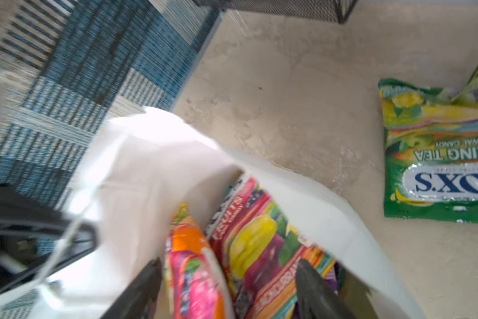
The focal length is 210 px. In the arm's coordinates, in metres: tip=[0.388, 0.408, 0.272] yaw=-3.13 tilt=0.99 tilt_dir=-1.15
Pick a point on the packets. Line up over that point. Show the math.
Packets: at (255, 248)
Going straight down, the gripper lands at: (276, 265)
Gap right in the image ≈ -0.016 m
Gap up in the image ≈ 0.011 m
Image right, in the arm's axes = (cos(yaw), sin(yaw)) = (cos(-3.13), sin(-3.13)) = (-1.000, -0.012)
Image up, in the arm's axes = (-sin(yaw), cos(yaw)) = (0.012, -1.000)
Move = gap right * image right + gap up * image up = -0.016 * (-1.000, -0.012) + 0.011 * (0.012, -1.000) = (0.016, -0.011) m
Goal = tip + move = (0.388, 0.408) + (0.016, -0.011) = (0.404, 0.397) m
Length of the move = sqrt(0.016^2 + (-0.011)^2) = 0.019 m
Lined up to begin with (within 0.02 m)? 0.019 < 0.02, so yes
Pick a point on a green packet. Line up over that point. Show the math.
Green packet: at (453, 152)
Going straight down, the gripper lands at: (276, 265)
Gap right in the image ≈ 0.154 m
Gap up in the image ≈ 0.095 m
Image right, in the arm's axes = (cos(yaw), sin(yaw)) = (cos(-3.13), sin(-3.13)) = (-1.000, -0.012)
Image up, in the arm's axes = (-sin(yaw), cos(yaw)) = (0.012, -1.000)
Move = gap right * image right + gap up * image up = 0.154 * (-1.000, -0.012) + 0.095 * (0.012, -1.000) = (-0.153, -0.097) m
Goal = tip + move = (0.388, 0.408) + (-0.153, -0.097) = (0.235, 0.311) m
Length of the move = sqrt((-0.153)^2 + (-0.097)^2) = 0.181 m
Lined up to begin with (within 0.02 m)? 0.181 >= 0.02, so no
